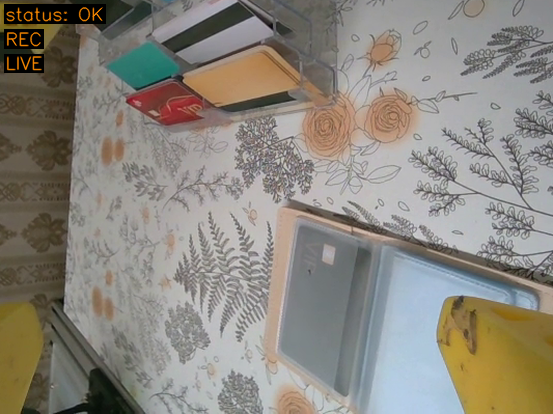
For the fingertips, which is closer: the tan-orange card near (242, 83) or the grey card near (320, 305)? The grey card — that one's closer.
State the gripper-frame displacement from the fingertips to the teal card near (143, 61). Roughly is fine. You'd move 0.07 meters left, 0.01 meters up and 0.25 meters forward.
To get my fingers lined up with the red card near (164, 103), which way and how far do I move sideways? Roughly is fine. Just about 0.06 meters left.
